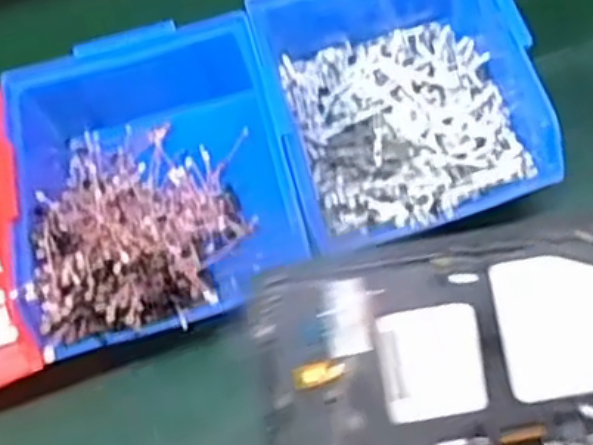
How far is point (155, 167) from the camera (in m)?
0.396
